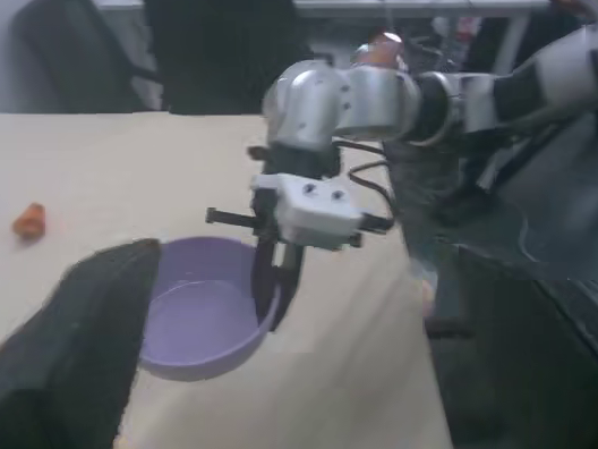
Query: How far does the spot at pixel (432, 100) lie from the point of view of this shot, in meters?
Result: 0.423
Query: depth from camera for the spot at pixel (357, 365)
Report lengths in meters.
Result: 0.455
Query: Does the spot at pixel (57, 355) lie farther from the camera than the spot at pixel (93, 27)? Write 1 for yes and 0 for no.
Result: 0
Query: quick q: the spot at pixel (442, 155) farther from cam than the spot at pixel (266, 426)? Write 1 for yes and 0 for no.
Result: 1
Query: The spot at pixel (319, 375) closer than 0.64 meters to the lens? Write 1 for yes and 0 for no.
Result: 1
Query: The spot at pixel (432, 100) is how far from the spot at pixel (442, 155), in meters?
Result: 0.077
